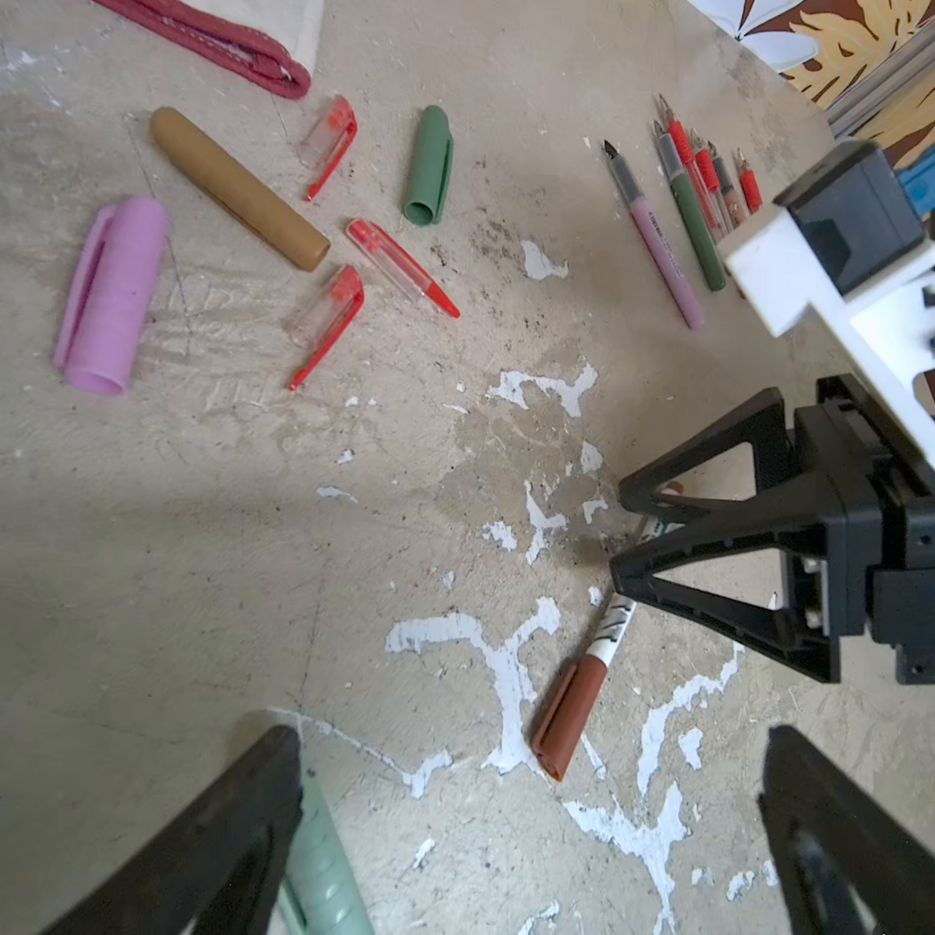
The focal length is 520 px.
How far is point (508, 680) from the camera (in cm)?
19.1
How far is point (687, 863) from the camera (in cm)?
21.4
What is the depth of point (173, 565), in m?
0.143
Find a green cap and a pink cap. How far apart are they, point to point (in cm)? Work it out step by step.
Green cap: at (435, 141), depth ≈ 23.2 cm
Pink cap: at (112, 287), depth ≈ 14.4 cm
Offset in the image plane ≈ 11.4 cm
Depth offset = 23.2 - 14.4 = 8.8 cm
Straight-line distance = √(offset in the image plane² + depth offset²) = √(11.4² + 8.8²) = 14.4 cm
